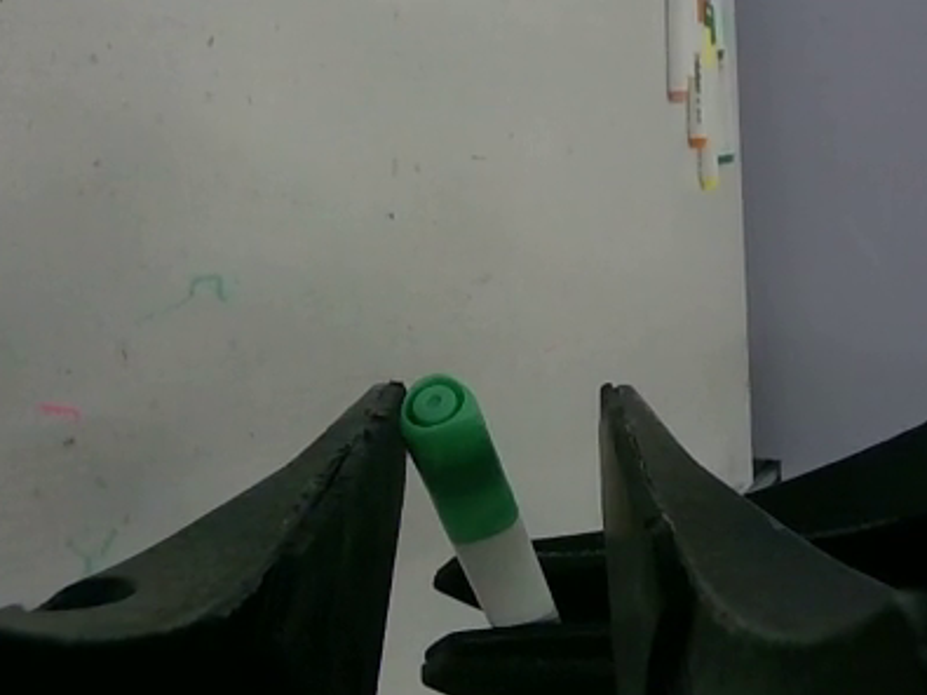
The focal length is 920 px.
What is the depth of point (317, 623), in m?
0.084
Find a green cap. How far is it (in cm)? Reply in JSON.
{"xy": [444, 430], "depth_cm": 13.4}
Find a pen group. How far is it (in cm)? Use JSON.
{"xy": [700, 48], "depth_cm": 68.3}
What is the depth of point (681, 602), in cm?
7.3
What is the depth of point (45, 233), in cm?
25.3
